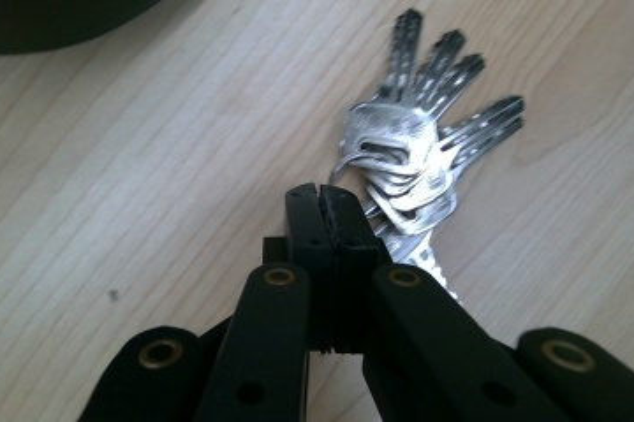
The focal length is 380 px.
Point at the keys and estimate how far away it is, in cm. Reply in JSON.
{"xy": [412, 148], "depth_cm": 11.1}
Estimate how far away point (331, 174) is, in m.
0.113
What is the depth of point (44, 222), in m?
0.109
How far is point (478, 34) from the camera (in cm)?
11.5
